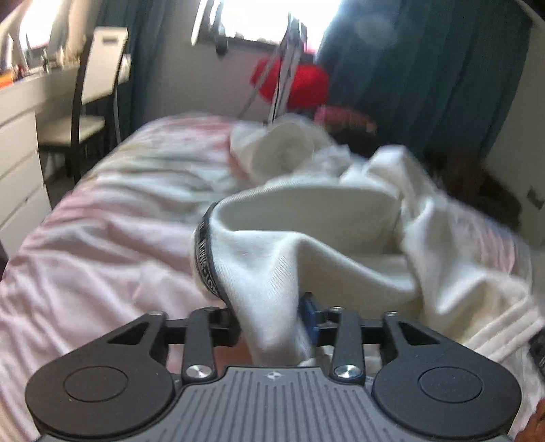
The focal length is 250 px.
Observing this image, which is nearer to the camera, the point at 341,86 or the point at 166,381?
the point at 166,381

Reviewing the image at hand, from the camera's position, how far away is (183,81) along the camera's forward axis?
57.61 inches

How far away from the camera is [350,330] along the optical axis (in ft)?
0.271

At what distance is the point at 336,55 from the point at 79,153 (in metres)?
1.552

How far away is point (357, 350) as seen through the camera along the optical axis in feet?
0.230

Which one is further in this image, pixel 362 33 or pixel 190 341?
pixel 362 33

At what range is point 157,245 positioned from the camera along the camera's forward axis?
233 mm

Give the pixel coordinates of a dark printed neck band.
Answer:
[204,258]

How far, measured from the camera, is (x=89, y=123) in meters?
1.068

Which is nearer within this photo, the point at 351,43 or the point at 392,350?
the point at 392,350

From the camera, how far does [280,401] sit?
0.168 ft

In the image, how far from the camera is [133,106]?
4.883 ft

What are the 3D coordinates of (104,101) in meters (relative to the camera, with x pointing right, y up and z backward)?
(-1.050, 0.838, -1.117)

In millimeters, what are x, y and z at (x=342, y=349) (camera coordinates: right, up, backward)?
(21, -35, -71)

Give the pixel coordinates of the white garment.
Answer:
(307, 245)

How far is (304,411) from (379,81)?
1677 mm

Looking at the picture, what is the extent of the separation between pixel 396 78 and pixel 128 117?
74.16 inches

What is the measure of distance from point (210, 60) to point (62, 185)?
1.324 meters

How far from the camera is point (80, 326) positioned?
156 mm
